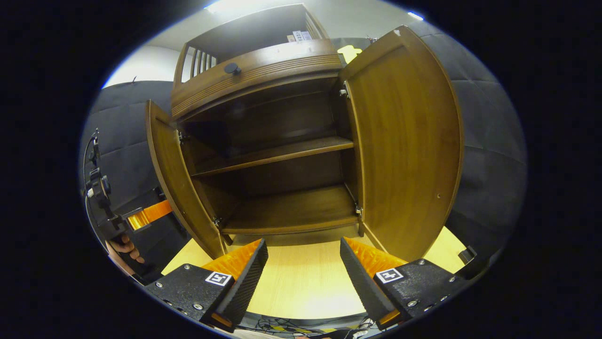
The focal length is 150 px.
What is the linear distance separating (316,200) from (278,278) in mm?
396

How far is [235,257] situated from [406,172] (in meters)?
0.248

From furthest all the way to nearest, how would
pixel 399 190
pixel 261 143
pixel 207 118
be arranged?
pixel 261 143 > pixel 207 118 > pixel 399 190

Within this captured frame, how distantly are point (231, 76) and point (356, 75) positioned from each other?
0.331 meters

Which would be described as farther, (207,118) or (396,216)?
(207,118)

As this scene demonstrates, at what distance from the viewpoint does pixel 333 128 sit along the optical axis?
679 mm

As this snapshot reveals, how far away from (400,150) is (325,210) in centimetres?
42.3

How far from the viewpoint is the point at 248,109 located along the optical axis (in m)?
0.637

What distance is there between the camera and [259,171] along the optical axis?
0.759 meters

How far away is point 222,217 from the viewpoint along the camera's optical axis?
56.7 cm

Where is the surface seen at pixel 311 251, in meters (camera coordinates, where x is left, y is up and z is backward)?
(-0.035, -0.320, -0.474)

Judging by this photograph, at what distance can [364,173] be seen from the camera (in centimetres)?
36.4

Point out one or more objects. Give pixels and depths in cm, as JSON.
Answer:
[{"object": "pale wooden worktop", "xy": [301, 278], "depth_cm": 36.2}, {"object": "brown wooden double-door shoe cabinet", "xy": [263, 85], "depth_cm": 32.0}]

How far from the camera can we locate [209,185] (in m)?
0.531

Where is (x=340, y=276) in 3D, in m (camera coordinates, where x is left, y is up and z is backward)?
(-0.114, -0.349, -0.337)

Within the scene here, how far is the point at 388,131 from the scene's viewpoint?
0.210m

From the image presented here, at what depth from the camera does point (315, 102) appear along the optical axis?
0.631m

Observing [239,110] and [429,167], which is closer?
[429,167]
